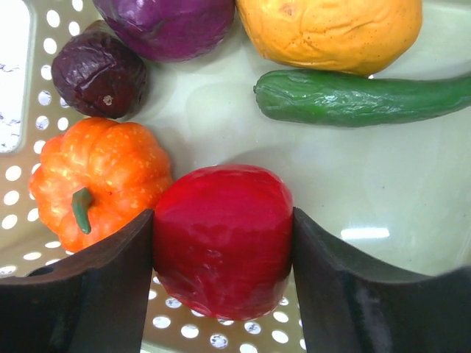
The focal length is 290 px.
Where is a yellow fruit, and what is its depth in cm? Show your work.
Pixel: (357, 37)
Edges: (249, 37), (416, 37)
Apparent size = 416 - 249 = 167 px
Physical size ≈ 7.6 cm
Distance = focal length × physical size / apparent size = 290 × 7.6 / 167 = 13.2 cm
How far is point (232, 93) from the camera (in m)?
0.185
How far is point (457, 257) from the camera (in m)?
0.179
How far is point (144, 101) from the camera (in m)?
0.195
